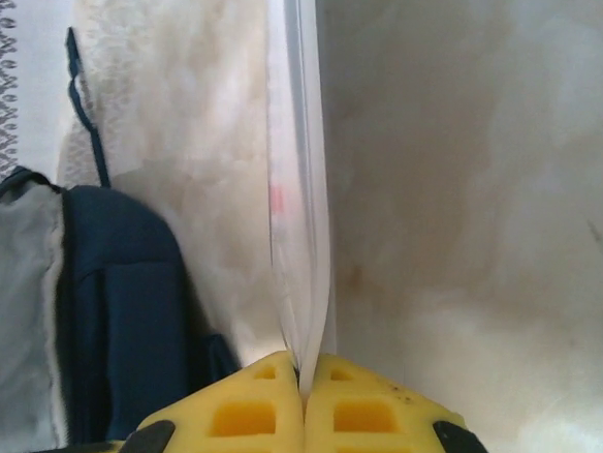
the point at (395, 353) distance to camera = 5.0 in
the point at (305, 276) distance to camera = 3.6 in
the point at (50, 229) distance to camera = 9.5 in
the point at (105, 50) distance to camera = 12.2 in
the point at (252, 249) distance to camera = 7.3 in
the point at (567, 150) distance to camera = 3.2 in
